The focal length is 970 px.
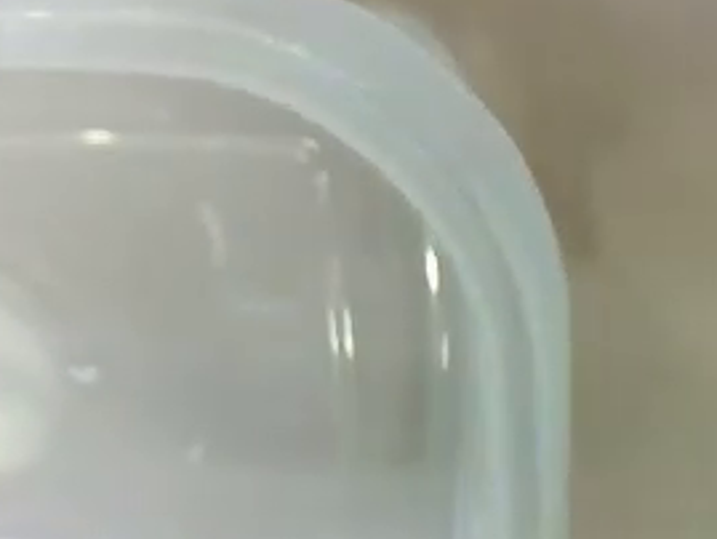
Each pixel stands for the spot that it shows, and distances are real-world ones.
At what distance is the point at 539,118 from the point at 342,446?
0.077 meters

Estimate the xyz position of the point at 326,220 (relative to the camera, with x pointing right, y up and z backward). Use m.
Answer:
(-0.006, 0.009, -0.181)

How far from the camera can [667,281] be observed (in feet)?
0.612

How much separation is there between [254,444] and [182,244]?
45mm

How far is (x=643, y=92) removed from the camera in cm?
17.3

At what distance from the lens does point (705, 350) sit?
191 millimetres

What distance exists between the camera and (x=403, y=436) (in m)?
0.194

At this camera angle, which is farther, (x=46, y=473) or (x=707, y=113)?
(x=46, y=473)

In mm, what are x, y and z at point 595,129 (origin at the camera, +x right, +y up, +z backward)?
(44, 27, -178)

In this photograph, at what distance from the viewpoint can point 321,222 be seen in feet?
0.596

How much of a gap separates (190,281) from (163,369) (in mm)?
22

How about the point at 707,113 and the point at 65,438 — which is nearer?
the point at 707,113

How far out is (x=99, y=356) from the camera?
0.667 ft

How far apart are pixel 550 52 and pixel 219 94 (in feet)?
0.199

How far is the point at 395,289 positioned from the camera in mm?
184

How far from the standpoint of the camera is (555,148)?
0.594 feet

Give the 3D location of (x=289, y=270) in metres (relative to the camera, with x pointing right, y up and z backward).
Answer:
(-0.013, 0.000, -0.187)

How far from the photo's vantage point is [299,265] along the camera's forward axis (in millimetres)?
186

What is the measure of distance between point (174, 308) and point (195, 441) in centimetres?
3.0

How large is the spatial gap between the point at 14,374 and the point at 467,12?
0.125 meters
